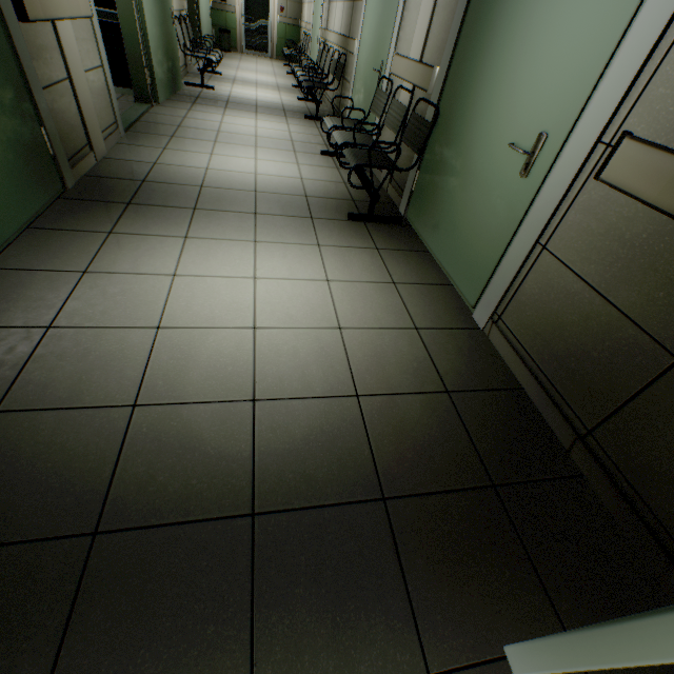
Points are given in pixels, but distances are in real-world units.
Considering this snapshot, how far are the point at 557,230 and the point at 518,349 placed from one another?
2.19 ft

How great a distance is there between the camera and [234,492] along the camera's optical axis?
1262 millimetres

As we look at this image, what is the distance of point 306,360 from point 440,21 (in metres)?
3.09

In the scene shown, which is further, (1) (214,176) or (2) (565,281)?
(1) (214,176)

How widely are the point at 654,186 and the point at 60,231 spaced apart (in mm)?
3260

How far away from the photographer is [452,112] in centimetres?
259

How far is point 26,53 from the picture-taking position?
2.25 metres

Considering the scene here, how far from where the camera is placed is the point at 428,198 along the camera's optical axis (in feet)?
9.72

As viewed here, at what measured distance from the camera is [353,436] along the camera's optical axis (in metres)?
1.51

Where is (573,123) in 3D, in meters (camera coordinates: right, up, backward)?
(1.12, 1.01, -1.60)

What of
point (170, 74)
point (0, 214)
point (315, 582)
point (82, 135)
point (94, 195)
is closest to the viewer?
point (315, 582)

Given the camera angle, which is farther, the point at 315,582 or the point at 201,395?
the point at 201,395

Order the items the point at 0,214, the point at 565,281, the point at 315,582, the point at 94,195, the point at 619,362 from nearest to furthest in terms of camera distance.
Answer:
the point at 315,582, the point at 619,362, the point at 565,281, the point at 0,214, the point at 94,195

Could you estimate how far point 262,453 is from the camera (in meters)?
1.39

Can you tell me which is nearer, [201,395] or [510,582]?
[510,582]

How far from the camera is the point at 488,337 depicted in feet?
7.20

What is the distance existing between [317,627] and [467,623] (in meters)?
0.48

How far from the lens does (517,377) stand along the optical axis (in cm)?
195

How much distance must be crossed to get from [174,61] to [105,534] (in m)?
7.10

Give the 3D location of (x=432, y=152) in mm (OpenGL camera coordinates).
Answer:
(817, 1584, -2889)

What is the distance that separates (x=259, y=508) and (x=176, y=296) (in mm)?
1347

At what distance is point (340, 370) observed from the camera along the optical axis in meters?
1.79

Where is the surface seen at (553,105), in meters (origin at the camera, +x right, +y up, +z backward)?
(1.09, 1.17, -1.71)
